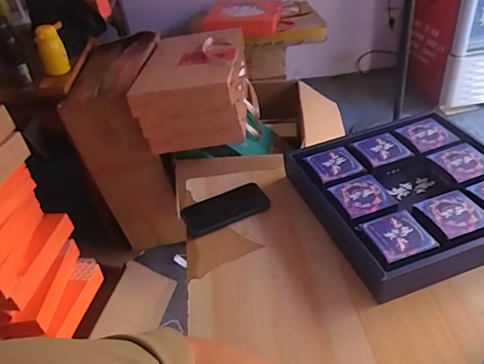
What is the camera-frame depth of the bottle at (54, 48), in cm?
142.3
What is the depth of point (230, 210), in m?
0.826
